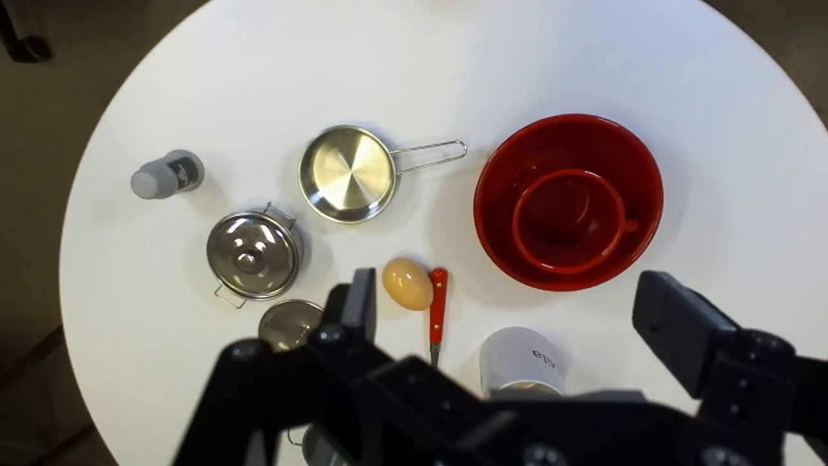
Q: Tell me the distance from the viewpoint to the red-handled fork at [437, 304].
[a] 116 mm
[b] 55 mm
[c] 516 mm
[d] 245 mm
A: c
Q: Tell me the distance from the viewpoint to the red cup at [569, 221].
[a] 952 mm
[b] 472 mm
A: b
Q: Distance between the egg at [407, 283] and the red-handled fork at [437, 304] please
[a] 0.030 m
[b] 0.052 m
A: b
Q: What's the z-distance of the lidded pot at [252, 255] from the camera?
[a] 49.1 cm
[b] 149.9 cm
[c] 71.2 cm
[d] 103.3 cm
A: a
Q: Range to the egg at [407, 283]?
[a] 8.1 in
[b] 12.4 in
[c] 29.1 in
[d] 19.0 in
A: d
